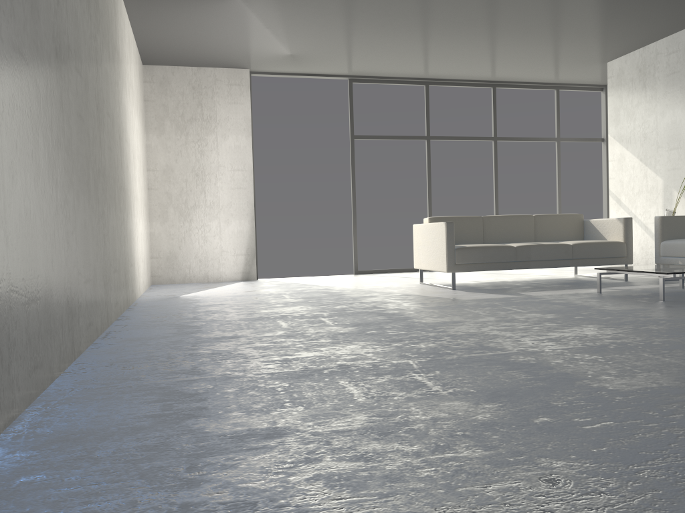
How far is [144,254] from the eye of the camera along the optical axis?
19.6ft

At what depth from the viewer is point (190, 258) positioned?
22.6 feet

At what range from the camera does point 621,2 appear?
5.27 m

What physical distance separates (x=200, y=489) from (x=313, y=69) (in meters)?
6.50

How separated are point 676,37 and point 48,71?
6.22m

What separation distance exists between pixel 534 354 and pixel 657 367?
0.44 metres

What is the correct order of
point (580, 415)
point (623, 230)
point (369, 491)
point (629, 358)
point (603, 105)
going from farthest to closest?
point (603, 105), point (623, 230), point (629, 358), point (580, 415), point (369, 491)

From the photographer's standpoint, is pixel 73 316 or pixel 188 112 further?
pixel 188 112

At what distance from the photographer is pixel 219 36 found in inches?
230

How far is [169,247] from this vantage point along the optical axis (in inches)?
269

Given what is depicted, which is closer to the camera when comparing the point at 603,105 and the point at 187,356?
the point at 187,356

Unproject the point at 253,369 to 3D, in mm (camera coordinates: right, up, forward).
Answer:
(-334, -424, 2218)

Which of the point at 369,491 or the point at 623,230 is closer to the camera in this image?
the point at 369,491

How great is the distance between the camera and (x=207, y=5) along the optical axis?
16.6ft

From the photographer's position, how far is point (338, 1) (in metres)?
5.05

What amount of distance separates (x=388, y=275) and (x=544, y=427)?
18.9ft

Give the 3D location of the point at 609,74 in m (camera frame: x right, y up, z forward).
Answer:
(3.21, 2.19, 7.13)

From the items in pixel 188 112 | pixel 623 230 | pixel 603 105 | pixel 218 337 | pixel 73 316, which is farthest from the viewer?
pixel 603 105

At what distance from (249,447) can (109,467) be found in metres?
0.31

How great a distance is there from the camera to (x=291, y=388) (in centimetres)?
192

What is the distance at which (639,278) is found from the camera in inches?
227

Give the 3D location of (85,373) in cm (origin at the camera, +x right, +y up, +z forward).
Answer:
(-97, -44, 224)

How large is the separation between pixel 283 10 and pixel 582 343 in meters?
4.01
